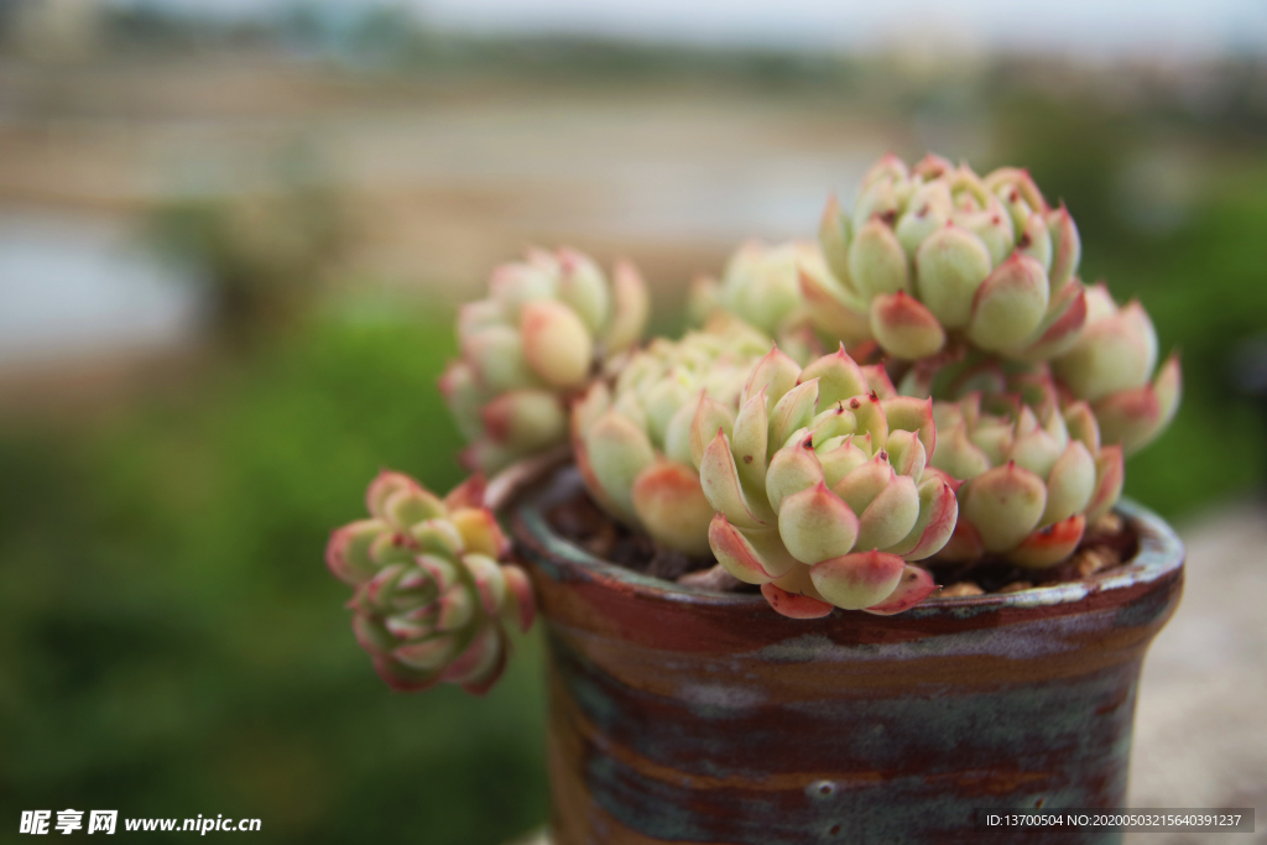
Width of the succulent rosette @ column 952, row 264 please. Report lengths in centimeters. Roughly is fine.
Just about 4 centimeters.
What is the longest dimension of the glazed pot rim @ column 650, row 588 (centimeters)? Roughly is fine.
close to 9 centimeters
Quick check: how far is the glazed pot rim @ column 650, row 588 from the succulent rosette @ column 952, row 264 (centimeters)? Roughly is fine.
6 centimeters or so.
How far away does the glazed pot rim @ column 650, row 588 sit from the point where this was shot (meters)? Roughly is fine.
Depth: 0.20 meters.
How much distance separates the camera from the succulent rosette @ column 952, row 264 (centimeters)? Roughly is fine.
Roughly 20 centimeters from the viewpoint.
